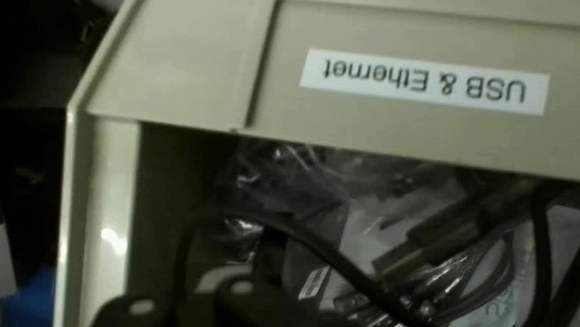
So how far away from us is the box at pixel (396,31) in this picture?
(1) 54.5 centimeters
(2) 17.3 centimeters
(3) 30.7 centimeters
2

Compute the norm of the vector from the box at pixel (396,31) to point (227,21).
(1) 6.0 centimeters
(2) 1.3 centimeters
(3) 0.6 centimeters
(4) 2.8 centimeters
1

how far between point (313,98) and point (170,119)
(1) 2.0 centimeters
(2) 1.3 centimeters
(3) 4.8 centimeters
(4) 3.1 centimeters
3

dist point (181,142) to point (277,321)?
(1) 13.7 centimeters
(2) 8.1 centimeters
1

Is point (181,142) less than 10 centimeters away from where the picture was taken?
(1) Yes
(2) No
2

